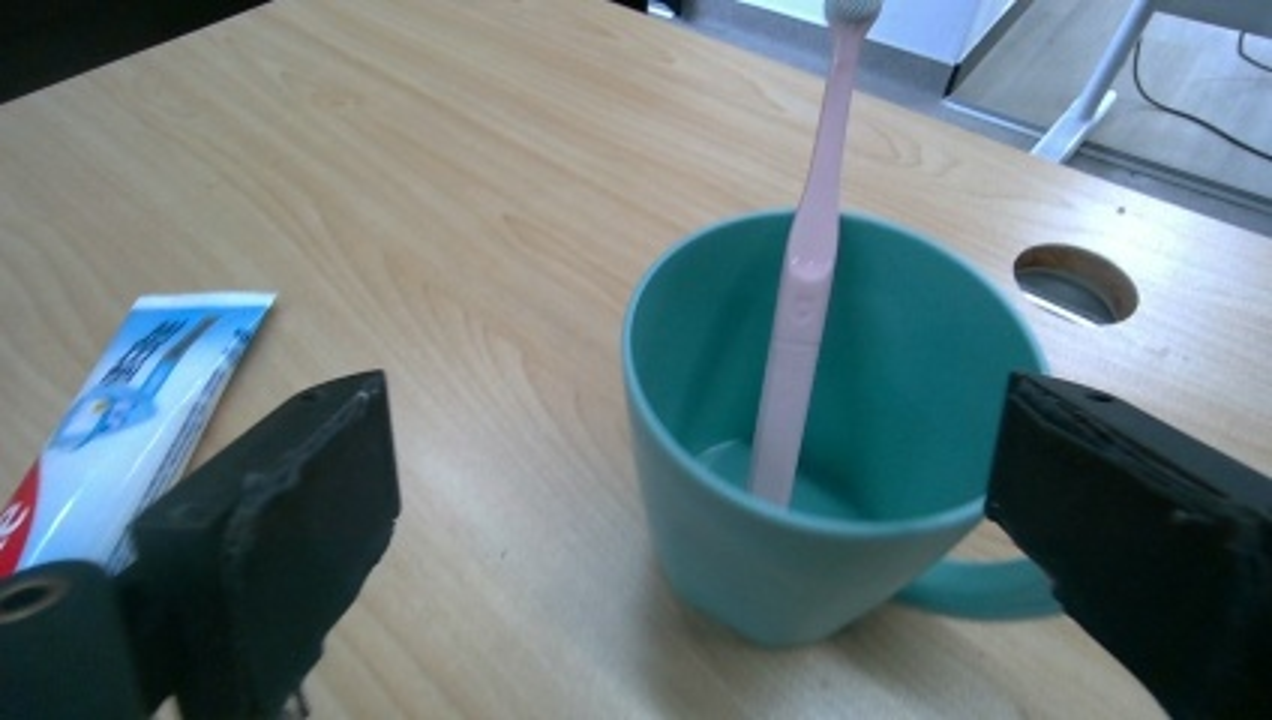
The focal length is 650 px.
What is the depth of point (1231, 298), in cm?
27.5
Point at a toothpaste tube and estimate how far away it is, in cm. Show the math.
Position in the image: (118, 454)
Endpoints: (76, 402), (183, 463)
Span in the image = sqrt((183 - 76)^2 + (463 - 402)^2) = 123 px
Physical span ≈ 4.3 cm
Distance from the camera = focal length * physical span / span in the image = 650 * 4.3 / 123 = 22.7 cm
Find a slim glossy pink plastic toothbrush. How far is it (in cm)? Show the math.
Position in the image: (796, 304)
Endpoints: (786, 245), (836, 254)
Span in the image = sqrt((836 - 786)^2 + (254 - 245)^2) = 51 px
Physical span ≈ 1.2 cm
Distance from the camera = focal length * physical span / span in the image = 650 * 1.2 / 51 = 15.3 cm
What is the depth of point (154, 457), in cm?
21.5
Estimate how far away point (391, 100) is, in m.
0.39
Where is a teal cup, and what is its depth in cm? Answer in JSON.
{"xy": [793, 568], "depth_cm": 12.8}
